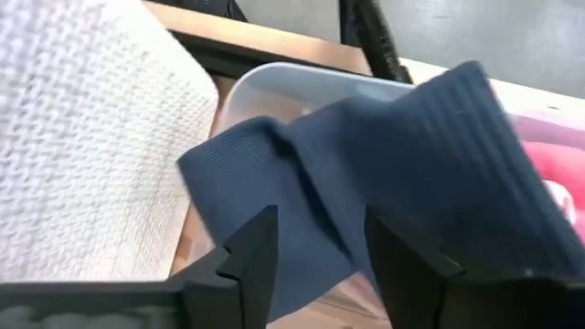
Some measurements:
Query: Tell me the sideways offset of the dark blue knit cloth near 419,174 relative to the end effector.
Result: Right by 3.7 cm.
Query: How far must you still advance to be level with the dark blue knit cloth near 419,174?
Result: 1.3 cm.
